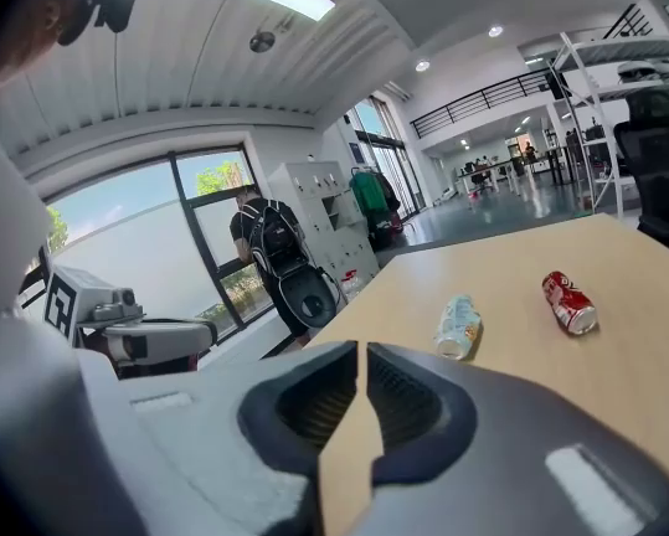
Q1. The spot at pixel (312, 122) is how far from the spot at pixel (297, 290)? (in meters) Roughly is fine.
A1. Roughly 2.70m.

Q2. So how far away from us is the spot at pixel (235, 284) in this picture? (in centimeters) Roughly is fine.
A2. Roughly 209cm.

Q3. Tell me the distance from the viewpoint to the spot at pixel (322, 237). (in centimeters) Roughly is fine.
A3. Roughly 198cm.

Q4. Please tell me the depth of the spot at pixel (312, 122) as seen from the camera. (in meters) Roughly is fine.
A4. Roughly 2.46m.

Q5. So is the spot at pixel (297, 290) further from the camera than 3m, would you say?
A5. No.

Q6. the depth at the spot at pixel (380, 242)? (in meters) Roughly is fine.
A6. Roughly 3.01m.

